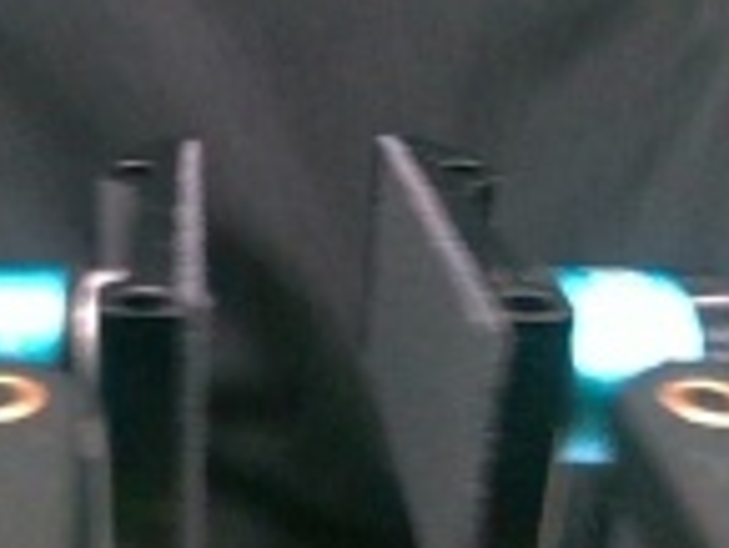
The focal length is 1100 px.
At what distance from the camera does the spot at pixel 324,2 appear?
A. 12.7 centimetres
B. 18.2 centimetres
B.

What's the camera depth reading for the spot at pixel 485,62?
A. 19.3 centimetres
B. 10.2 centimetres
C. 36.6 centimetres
A.

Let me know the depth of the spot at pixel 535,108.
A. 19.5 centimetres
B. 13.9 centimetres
A.

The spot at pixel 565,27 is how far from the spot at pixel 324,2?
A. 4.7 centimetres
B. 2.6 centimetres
A.

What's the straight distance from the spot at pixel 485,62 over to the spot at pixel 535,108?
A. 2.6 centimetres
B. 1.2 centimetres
B.

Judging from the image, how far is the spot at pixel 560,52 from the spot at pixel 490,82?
1.6 centimetres.

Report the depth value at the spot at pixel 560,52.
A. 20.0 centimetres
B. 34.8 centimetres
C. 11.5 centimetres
A.

